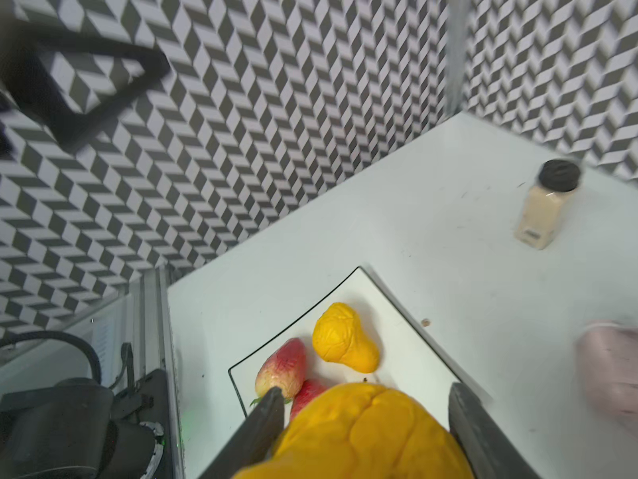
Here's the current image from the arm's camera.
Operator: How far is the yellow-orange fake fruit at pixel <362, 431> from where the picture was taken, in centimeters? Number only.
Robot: 6.8
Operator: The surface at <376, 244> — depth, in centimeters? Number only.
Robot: 42.5
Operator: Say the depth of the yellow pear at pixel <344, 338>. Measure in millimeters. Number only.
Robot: 286
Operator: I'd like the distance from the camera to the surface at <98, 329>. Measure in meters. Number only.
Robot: 0.504
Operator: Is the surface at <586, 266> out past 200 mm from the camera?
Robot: Yes.
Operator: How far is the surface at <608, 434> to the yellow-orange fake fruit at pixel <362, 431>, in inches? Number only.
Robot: 12.2
